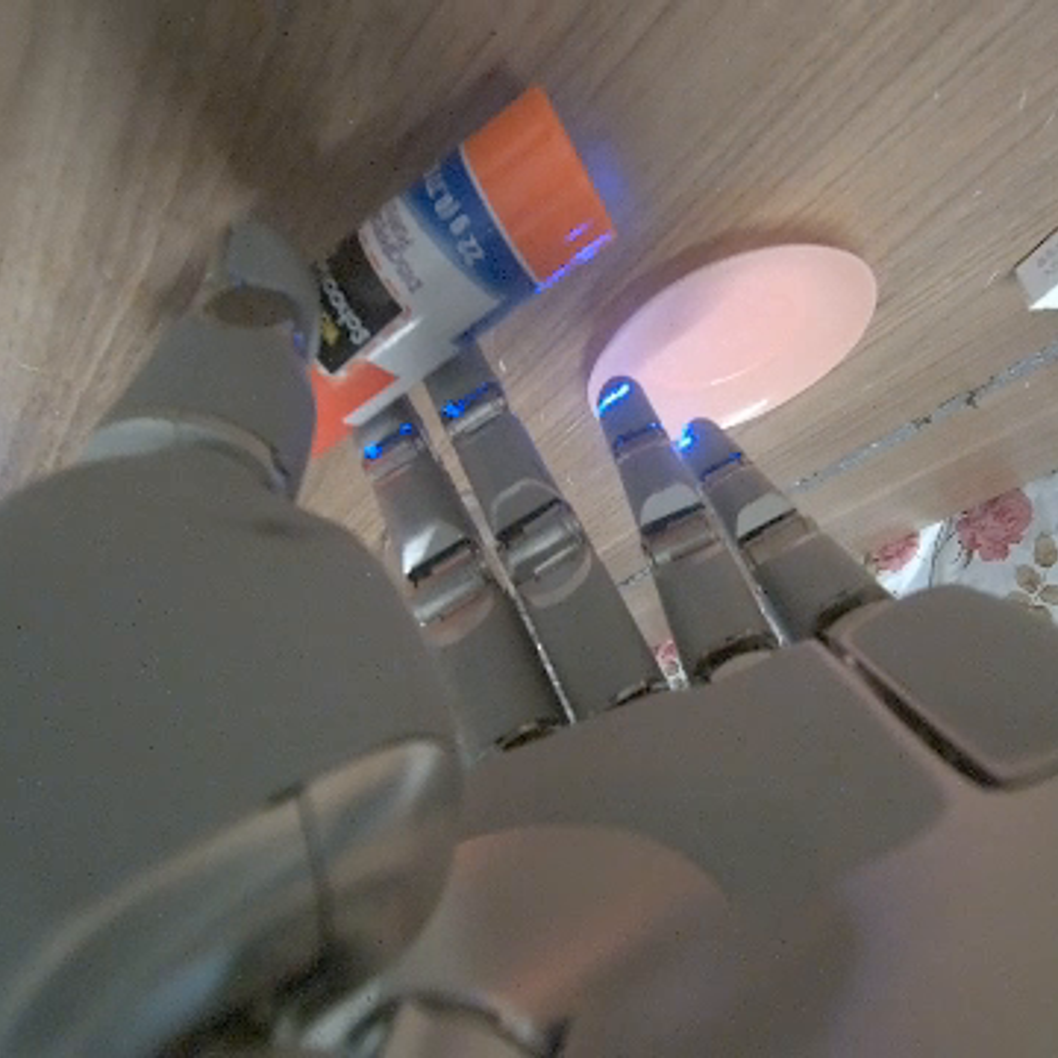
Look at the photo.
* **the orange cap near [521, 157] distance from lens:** 108 mm
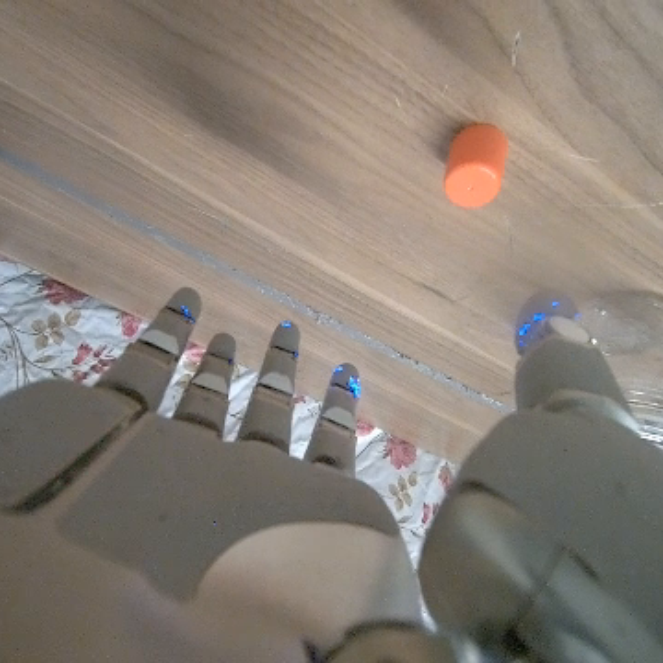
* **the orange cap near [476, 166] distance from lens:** 186 mm
